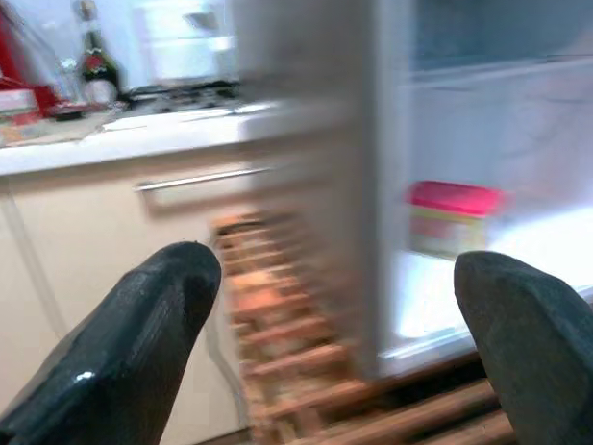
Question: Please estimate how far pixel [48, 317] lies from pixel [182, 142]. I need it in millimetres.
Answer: 380

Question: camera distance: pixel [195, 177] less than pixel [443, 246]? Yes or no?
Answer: No

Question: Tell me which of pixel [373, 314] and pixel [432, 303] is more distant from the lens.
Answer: pixel [432, 303]

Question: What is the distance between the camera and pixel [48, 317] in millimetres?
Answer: 669

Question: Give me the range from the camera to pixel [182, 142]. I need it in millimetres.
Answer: 614

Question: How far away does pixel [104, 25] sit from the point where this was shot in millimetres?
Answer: 946

